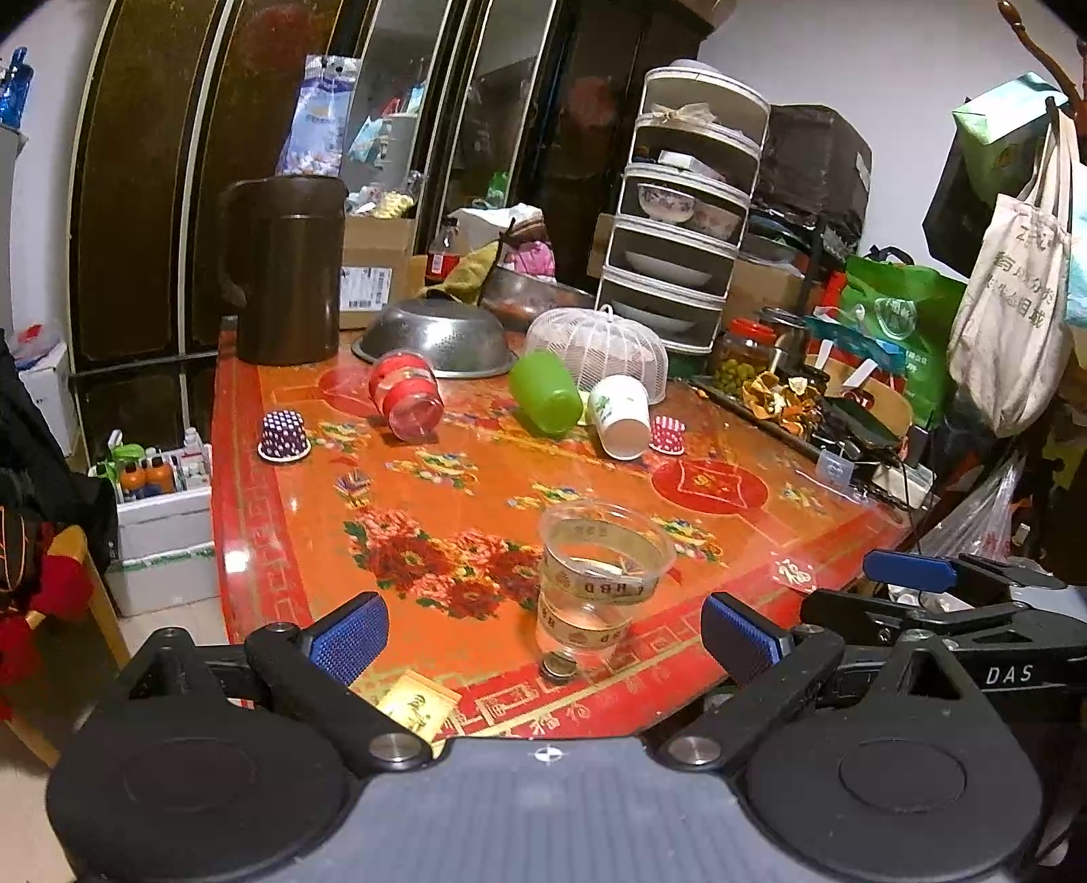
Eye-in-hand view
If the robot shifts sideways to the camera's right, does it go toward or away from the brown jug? away from
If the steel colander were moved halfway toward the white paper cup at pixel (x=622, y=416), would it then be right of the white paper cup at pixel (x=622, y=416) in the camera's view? no
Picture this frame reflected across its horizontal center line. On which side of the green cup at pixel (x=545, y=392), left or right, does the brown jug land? left
